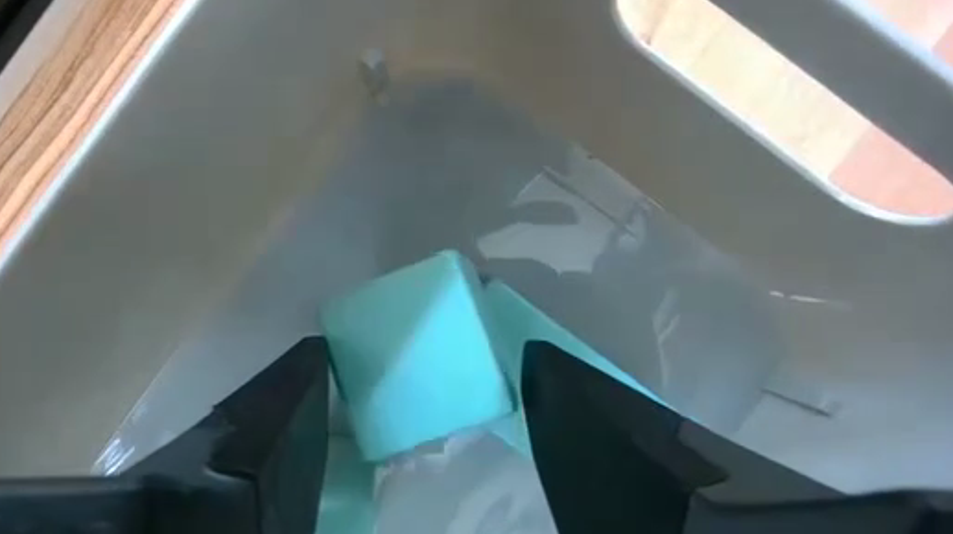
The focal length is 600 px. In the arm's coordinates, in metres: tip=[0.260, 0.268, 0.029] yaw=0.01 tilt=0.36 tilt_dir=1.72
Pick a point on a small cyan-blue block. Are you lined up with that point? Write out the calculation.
Small cyan-blue block: pixel (415, 365)
Spot straight below the gripper: (444, 370)
Gap right in the picture ≈ -0.006 m
Gap up in the picture ≈ 0.001 m
Picture right, in the arm's axes = (cos(yaw), sin(yaw)) = (cos(0.01), sin(0.01)) = (1.000, 0.010)
Picture up, in the arm's axes = (-sin(yaw), cos(yaw)) = (-0.010, 1.000)
Move = gap right · picture right + gap up · picture up = -0.006 · (1.000, 0.010) + 0.001 · (-0.010, 1.000) = (-0.006, 0.001) m
Target = tip + move = (0.260, 0.268) + (-0.006, 0.001) = (0.254, 0.269) m
Length of the move = √((-0.006)² + 0.001²) = 0.006 m
Lined up (within 0.02 m)? 0.006 < 0.02, so yes
